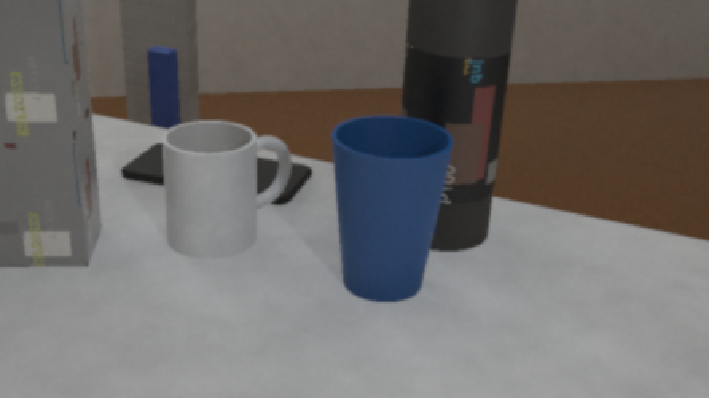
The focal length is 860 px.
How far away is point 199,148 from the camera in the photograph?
64.6 centimetres

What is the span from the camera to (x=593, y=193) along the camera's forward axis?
8.602 feet

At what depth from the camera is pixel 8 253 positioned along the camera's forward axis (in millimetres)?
590

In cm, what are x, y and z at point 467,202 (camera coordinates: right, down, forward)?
(8.4, 0.3, 62.9)

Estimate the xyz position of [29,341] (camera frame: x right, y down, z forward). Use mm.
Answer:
(-195, 86, 519)

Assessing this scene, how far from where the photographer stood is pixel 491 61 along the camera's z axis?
0.59 m

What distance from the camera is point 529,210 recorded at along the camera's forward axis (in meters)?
0.71

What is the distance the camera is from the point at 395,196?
532 millimetres

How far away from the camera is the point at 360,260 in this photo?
1.848 ft

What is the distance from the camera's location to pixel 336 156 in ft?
1.78

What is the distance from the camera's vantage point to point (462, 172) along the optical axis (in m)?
0.62
